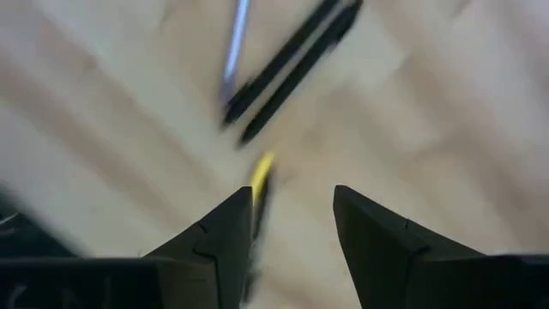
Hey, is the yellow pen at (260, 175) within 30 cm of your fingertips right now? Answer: yes
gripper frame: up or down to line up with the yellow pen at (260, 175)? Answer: down
